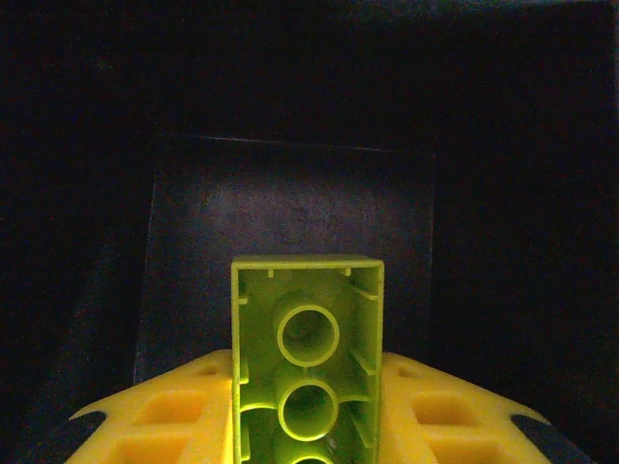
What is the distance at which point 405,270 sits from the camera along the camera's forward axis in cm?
13.1

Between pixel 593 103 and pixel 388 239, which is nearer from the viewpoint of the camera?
pixel 593 103

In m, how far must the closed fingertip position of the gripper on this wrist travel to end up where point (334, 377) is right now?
0.009

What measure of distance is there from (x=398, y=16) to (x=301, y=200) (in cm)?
7.3

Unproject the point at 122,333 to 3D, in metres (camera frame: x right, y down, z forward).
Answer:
(-0.057, 0.031, 0.120)

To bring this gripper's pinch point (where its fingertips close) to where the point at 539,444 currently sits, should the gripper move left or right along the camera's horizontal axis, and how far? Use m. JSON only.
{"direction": "right", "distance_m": 0.034}

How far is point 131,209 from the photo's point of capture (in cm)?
12.1

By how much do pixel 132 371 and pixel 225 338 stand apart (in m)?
0.033

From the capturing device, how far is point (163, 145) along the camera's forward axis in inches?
5.31

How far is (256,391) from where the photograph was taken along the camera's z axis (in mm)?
80

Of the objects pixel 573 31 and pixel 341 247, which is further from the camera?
pixel 341 247

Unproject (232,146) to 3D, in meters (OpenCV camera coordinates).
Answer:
(-0.025, -0.032, 0.135)

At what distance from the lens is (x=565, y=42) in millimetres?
69

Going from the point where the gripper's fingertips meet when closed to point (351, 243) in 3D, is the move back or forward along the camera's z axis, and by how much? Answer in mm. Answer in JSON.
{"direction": "forward", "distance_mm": 38}

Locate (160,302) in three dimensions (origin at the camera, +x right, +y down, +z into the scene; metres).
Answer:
(-0.049, 0.023, 0.129)

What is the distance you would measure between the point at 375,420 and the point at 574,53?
0.249 ft

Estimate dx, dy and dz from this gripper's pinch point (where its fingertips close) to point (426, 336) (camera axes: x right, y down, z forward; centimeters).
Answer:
(4.1, 0.0, 3.5)

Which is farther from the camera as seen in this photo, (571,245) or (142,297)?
(142,297)

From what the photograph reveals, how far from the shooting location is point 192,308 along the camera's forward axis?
0.129 metres

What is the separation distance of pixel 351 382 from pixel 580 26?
81 millimetres

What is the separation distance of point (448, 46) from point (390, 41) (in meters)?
0.012

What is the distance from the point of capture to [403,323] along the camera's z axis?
0.423 feet

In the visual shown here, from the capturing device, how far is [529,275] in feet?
0.278

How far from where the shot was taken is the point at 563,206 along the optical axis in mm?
75
